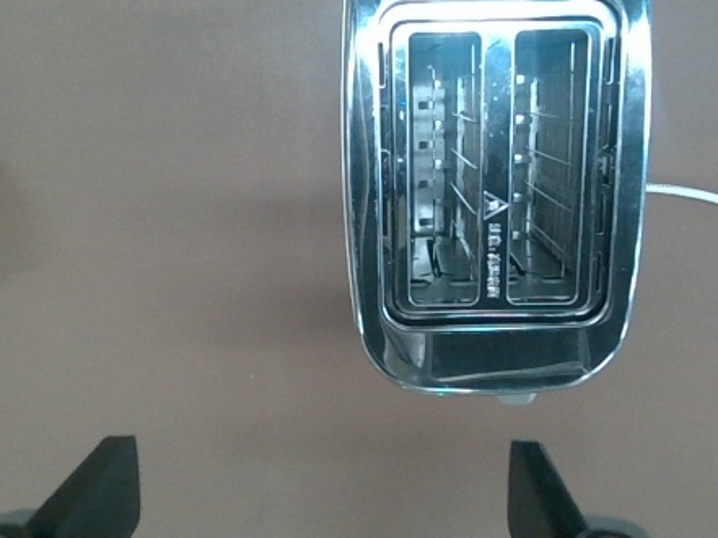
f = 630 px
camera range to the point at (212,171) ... 20 inches.
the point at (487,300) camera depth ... 13 inches.
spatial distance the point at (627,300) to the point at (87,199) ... 16 inches.
